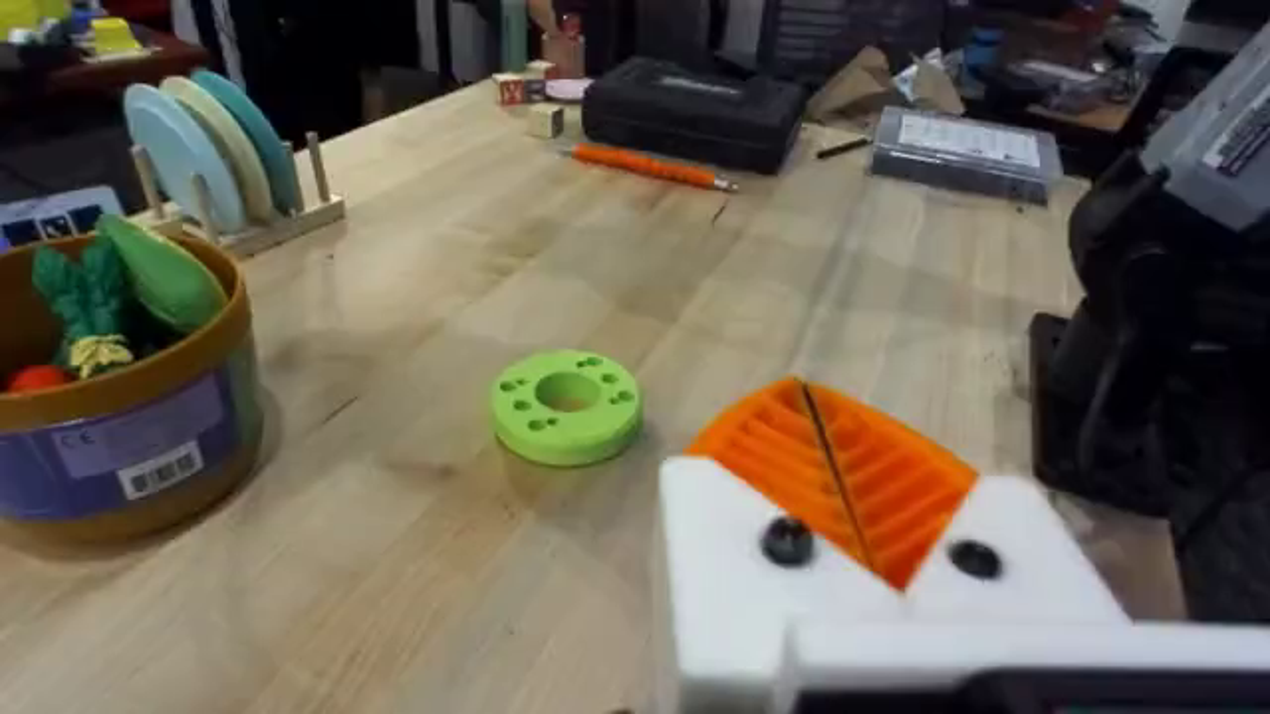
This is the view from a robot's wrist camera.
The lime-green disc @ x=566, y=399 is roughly eight centimetres across.
